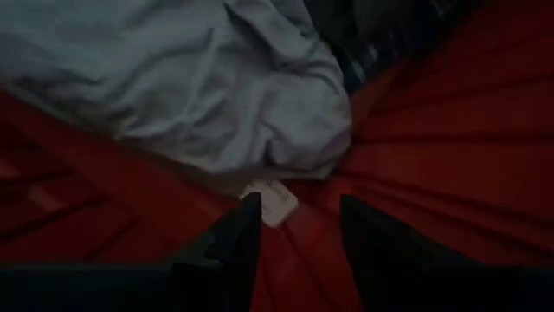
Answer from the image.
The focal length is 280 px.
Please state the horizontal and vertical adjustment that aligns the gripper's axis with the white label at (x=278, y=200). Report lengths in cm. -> Left 1.1cm and down 5.8cm
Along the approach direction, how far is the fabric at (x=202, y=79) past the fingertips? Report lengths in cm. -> 9.4cm
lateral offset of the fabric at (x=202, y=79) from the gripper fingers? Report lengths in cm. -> Left 6.1cm
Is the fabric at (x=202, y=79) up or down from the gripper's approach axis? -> Up
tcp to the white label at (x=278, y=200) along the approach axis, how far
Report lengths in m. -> 0.113m
